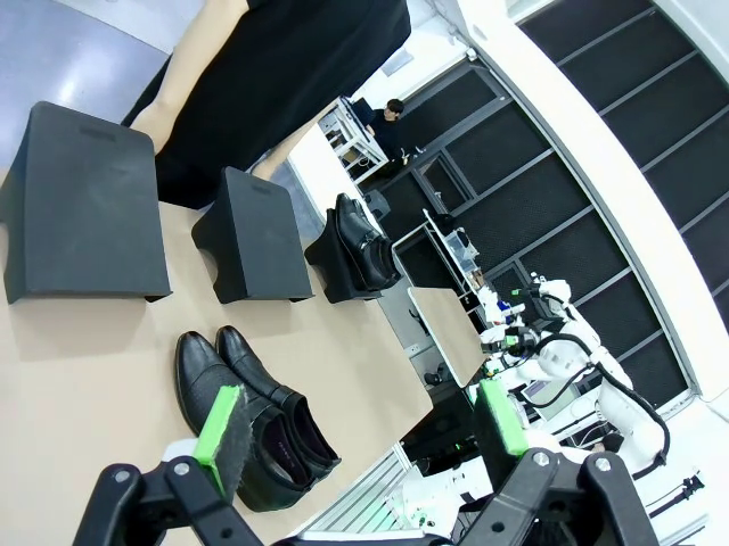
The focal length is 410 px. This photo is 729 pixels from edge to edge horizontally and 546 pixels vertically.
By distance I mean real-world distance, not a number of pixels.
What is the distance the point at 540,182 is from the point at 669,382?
2647mm

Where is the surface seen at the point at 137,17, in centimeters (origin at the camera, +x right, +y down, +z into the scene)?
(-146.1, -169.3, 199.7)

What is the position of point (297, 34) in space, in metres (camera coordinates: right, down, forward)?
(-0.120, -0.448, 0.658)

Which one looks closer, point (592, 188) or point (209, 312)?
point (209, 312)

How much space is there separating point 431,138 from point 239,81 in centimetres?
451.7

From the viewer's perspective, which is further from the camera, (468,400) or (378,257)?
(468,400)

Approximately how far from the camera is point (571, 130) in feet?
12.502

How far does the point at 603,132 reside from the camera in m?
3.618

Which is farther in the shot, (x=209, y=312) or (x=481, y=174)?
(x=481, y=174)

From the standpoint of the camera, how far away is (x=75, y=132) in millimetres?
415

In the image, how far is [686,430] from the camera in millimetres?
2786

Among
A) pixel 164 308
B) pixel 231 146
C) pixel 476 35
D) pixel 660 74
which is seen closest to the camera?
pixel 164 308

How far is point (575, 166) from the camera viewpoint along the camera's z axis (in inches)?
154.00

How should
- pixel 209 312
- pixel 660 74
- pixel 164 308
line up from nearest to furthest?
1. pixel 164 308
2. pixel 209 312
3. pixel 660 74

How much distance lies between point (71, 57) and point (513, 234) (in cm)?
441.4

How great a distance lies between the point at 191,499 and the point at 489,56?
5133 mm

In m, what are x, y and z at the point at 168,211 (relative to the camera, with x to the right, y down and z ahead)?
(-0.354, -0.124, 0.685)

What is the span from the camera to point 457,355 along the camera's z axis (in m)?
2.151

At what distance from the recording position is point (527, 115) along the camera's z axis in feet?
14.133

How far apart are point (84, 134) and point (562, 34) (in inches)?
193.23

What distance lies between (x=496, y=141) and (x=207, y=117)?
4409 mm

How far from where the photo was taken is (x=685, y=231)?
319.6 cm

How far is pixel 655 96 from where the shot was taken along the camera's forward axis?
323.6 cm
